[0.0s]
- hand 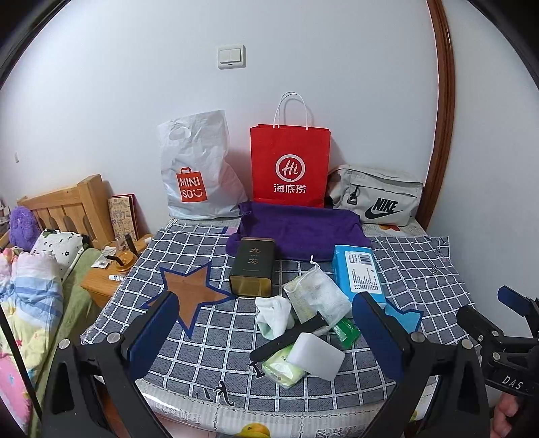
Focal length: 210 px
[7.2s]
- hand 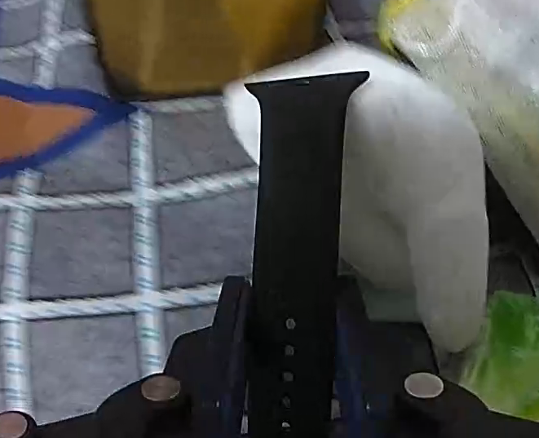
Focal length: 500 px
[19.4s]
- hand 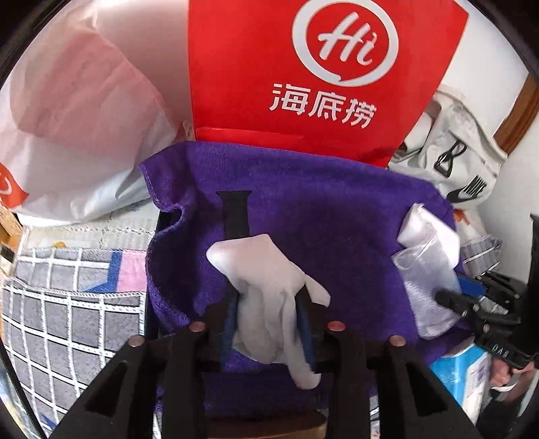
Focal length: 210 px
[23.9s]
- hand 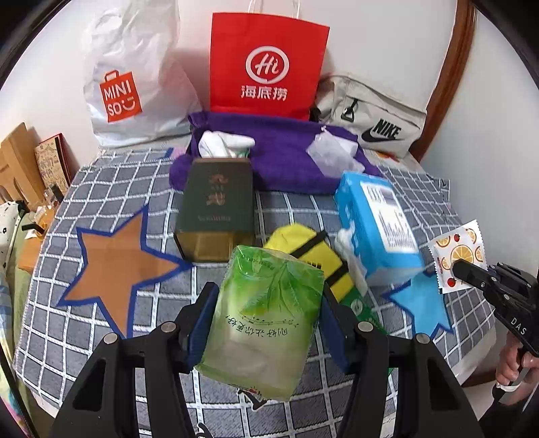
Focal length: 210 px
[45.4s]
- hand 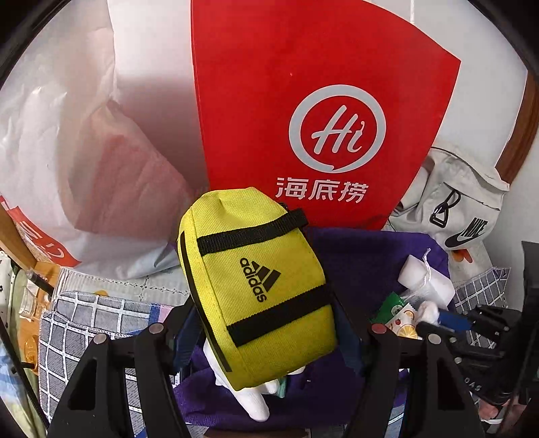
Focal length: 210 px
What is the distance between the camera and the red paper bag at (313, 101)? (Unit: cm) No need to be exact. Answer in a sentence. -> The estimated depth of the red paper bag at (313, 101) from the camera is 13cm.
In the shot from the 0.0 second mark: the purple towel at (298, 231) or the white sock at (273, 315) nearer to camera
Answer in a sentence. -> Checking the purple towel at (298, 231) against the white sock at (273, 315), the one with less depth is the white sock.
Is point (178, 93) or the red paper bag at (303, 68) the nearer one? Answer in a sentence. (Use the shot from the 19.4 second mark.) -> Between point (178, 93) and the red paper bag at (303, 68), the one closer to the camera is the red paper bag at (303, 68).
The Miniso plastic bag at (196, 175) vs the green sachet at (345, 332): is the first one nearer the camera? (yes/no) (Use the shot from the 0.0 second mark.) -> no
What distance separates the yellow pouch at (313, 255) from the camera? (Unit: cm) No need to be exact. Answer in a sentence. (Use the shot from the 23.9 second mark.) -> The distance from the camera to the yellow pouch at (313, 255) is 23cm.
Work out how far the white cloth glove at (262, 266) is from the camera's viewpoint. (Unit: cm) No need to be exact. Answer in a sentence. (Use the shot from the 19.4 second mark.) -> The distance between the camera and the white cloth glove at (262, 266) comes out to 11cm.
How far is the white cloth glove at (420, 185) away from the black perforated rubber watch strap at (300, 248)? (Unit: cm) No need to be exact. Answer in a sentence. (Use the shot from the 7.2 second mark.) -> The white cloth glove at (420, 185) and the black perforated rubber watch strap at (300, 248) sit about 3cm from each other.
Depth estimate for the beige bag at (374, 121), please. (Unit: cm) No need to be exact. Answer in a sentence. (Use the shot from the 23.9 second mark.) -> The beige bag at (374, 121) is at a depth of 40cm.
